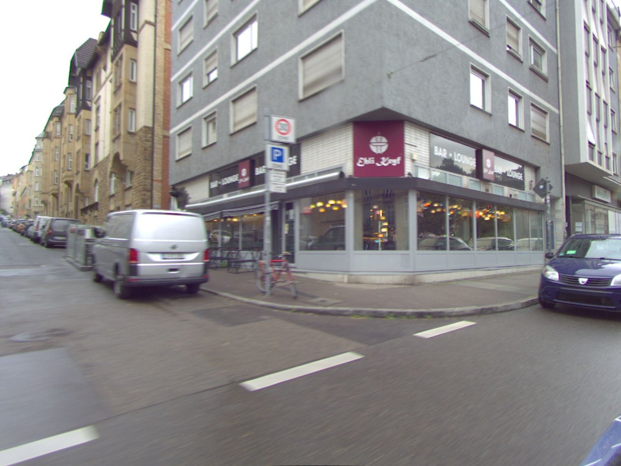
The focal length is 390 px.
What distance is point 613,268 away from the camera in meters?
6.79

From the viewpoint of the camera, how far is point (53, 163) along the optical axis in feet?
184

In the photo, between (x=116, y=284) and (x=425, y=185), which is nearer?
(x=116, y=284)

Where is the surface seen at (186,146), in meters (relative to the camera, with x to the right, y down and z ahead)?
(-6.25, -4.21, 19.55)

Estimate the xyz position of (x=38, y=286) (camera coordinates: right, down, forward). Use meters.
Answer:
(-6.80, 1.29, 9.81)

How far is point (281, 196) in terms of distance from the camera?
12382 mm

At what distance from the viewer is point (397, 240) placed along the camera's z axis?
10.2 m

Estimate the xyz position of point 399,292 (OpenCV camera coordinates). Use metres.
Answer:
(2.01, 1.29, 8.63)

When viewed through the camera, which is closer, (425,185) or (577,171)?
(425,185)

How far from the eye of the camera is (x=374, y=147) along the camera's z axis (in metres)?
10.5

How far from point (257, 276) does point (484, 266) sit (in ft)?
24.9

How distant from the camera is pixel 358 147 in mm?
10573

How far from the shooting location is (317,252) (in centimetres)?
1128

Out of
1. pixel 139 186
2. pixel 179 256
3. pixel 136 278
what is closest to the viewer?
pixel 136 278

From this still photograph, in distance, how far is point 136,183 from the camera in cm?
2578

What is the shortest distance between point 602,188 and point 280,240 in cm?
2080

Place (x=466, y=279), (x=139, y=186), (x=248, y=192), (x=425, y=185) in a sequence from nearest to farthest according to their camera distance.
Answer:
(x=425, y=185), (x=466, y=279), (x=248, y=192), (x=139, y=186)

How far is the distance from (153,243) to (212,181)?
937cm

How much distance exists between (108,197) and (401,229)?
29.3m

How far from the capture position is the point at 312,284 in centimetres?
986

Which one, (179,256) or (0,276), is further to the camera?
(0,276)

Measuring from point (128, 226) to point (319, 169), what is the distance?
5568 mm

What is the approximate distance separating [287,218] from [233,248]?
163 inches
